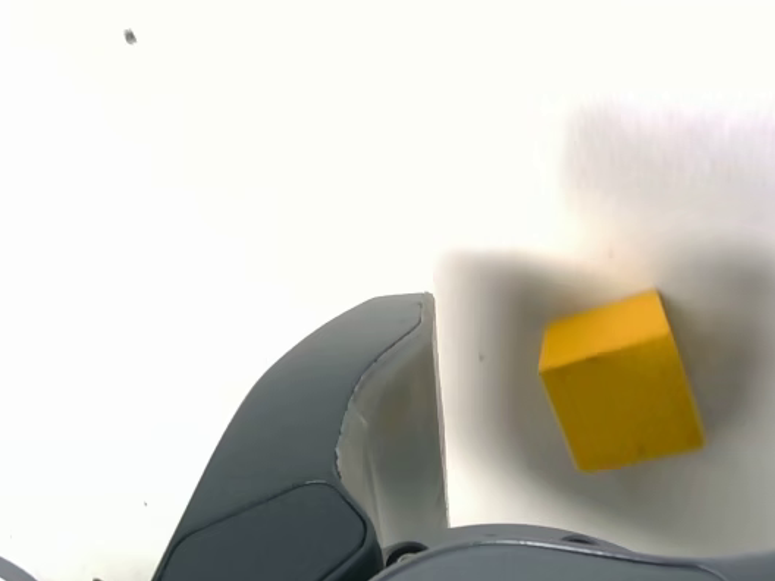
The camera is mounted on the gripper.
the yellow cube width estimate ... 4 centimetres
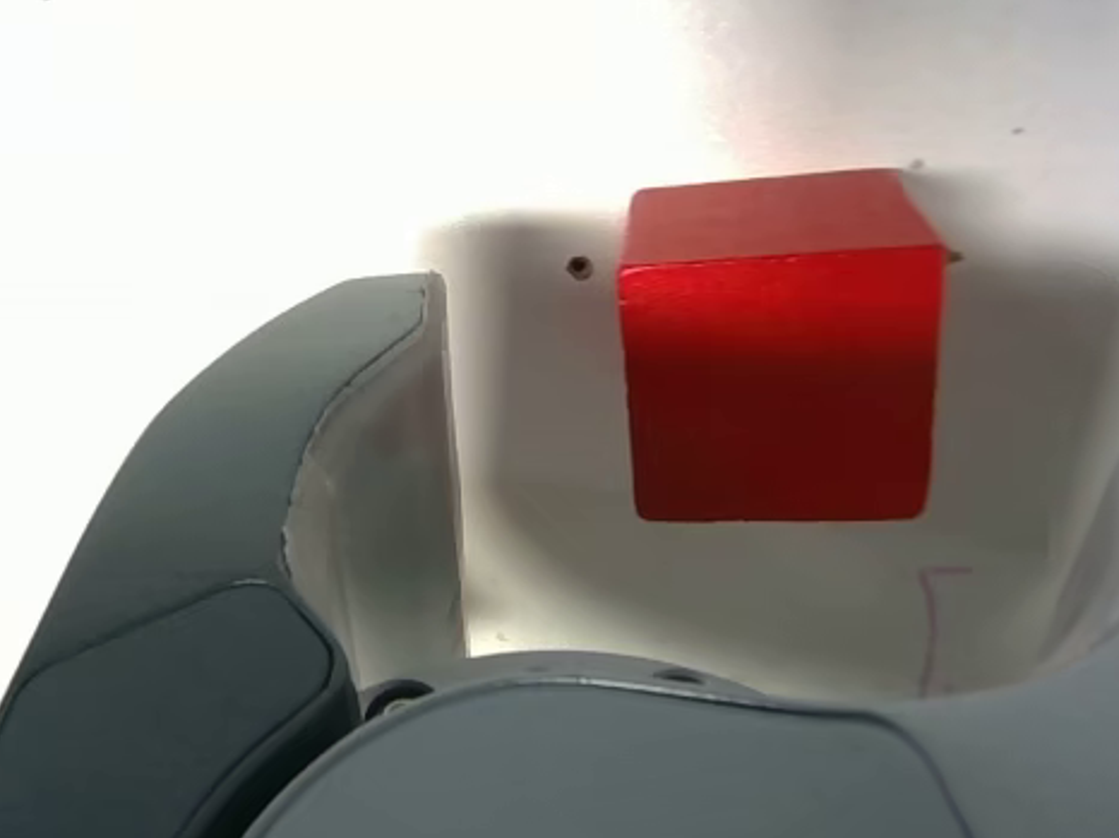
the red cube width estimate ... 4 centimetres
